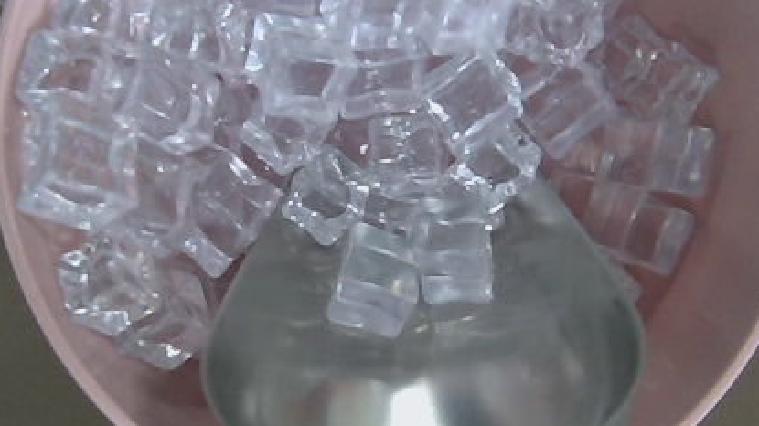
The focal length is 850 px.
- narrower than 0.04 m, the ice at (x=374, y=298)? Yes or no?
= yes
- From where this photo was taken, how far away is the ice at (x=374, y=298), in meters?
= 0.194
